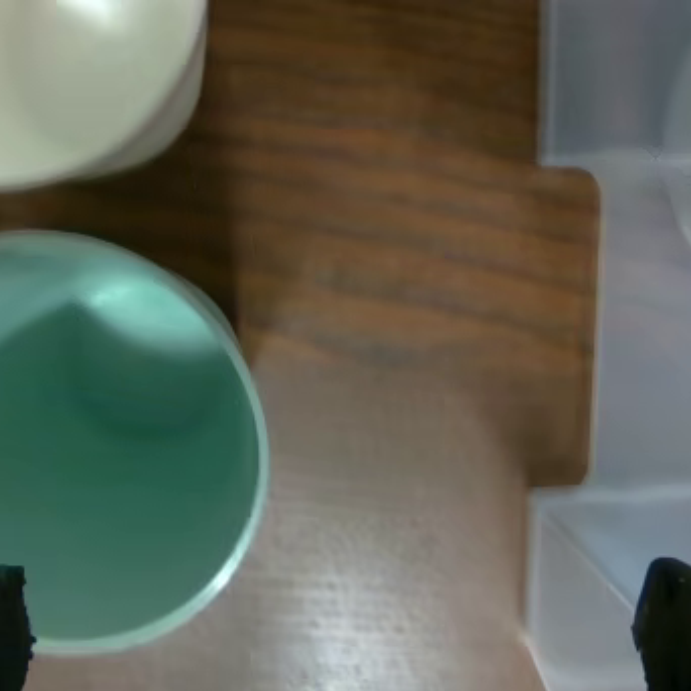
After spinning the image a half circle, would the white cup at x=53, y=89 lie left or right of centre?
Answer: right
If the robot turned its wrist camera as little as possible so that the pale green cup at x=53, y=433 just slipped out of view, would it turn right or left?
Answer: right
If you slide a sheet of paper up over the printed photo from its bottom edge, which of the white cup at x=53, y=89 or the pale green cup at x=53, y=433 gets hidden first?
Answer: the pale green cup
